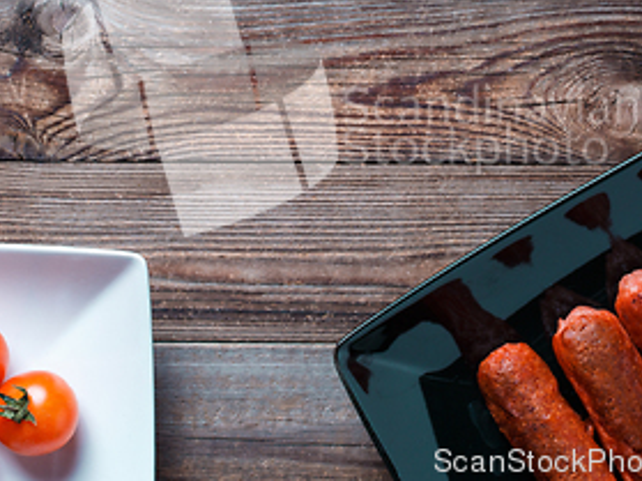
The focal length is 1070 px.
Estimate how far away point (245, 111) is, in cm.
44.3
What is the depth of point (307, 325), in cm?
43.9
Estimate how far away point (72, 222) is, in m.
0.441
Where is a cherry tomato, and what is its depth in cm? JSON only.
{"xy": [44, 413], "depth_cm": 40.1}
